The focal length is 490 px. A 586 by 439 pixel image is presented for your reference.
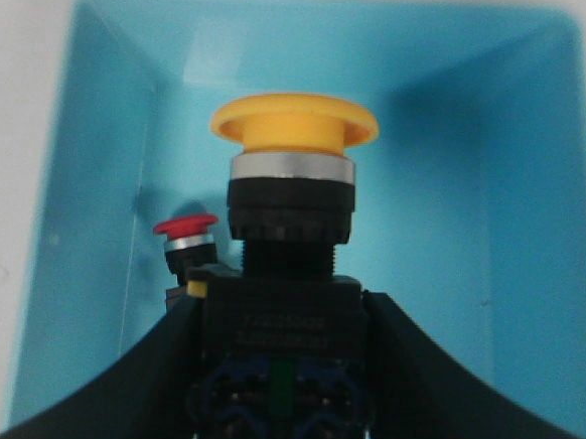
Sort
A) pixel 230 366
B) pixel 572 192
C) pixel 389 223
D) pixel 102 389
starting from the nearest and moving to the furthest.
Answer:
pixel 102 389
pixel 230 366
pixel 572 192
pixel 389 223

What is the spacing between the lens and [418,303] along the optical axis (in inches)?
12.20

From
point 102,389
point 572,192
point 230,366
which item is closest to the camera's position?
point 102,389

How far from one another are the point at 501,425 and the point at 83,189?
22.9cm

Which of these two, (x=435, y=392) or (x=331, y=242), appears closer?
(x=435, y=392)

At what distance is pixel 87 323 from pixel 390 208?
0.189 meters

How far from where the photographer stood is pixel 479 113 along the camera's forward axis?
32.4 centimetres

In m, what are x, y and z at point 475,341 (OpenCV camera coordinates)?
(0.110, 0.074, 0.306)

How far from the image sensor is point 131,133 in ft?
0.977

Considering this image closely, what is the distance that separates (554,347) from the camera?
0.784 ft

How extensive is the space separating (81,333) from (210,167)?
0.125 meters

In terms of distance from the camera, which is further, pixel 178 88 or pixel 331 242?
pixel 178 88

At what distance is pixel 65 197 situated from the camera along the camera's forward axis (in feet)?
0.768

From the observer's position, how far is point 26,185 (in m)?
0.324

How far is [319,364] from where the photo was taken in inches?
3.93

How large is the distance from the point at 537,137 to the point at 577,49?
0.150 ft

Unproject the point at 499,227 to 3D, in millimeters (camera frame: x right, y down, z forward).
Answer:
(122, 4, 296)

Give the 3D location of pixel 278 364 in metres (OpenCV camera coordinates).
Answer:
(-0.003, 0.028, 0.098)

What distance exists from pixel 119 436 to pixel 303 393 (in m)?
0.046

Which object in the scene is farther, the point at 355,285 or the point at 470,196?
the point at 470,196

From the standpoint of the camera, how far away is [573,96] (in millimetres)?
231

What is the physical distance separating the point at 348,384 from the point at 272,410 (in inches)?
0.63

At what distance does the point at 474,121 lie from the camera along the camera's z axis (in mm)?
325
